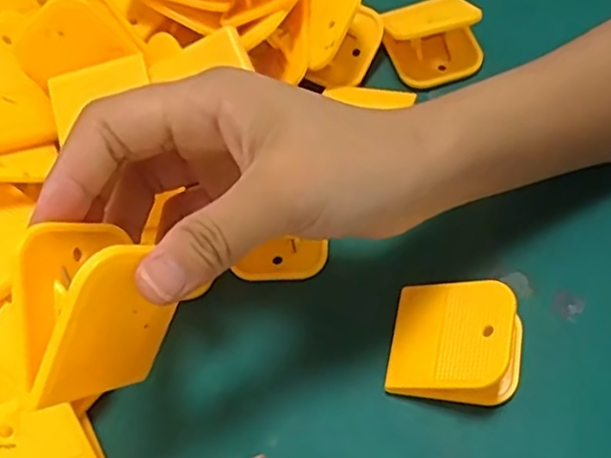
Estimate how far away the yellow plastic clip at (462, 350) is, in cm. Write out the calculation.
Edge pixels: (391, 343), (522, 343)
Physical size ≈ 5.4 cm
Apparent size = 522 - 391 = 131 px
Focal length ≈ 620 px
Depth = focal length * physical size / apparent size = 620 * 5.4 / 131 = 25.6 cm
